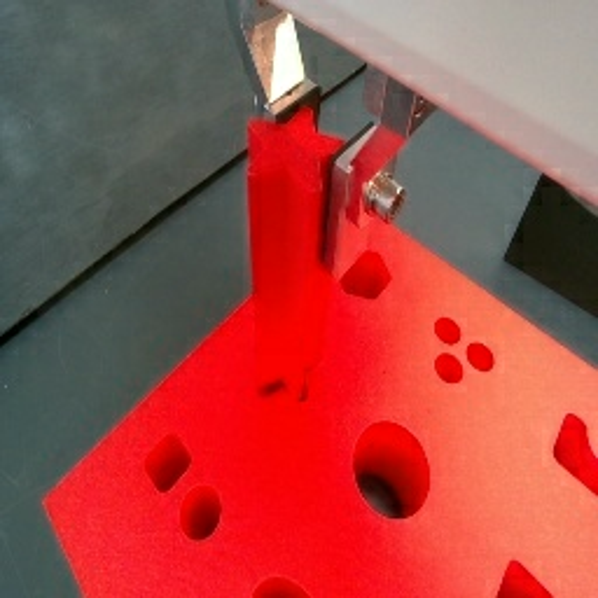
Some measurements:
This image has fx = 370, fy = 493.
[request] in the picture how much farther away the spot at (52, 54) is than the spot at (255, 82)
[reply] 16.2 cm.
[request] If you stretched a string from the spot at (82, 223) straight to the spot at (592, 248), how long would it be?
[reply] 39.0 cm.
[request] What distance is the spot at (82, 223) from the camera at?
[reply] 29.4 cm.
